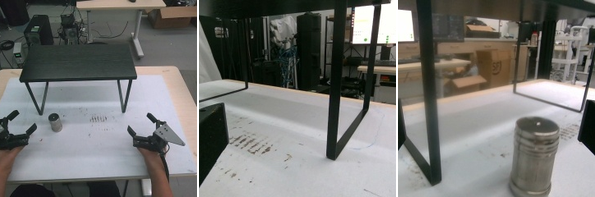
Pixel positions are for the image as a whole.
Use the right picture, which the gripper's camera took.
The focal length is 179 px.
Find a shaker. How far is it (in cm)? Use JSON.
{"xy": [532, 157], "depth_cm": 16.0}
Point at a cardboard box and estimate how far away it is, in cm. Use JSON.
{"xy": [498, 66], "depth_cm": 281.2}
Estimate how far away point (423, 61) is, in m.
0.154
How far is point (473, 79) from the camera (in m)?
2.482
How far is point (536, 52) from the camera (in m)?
3.024
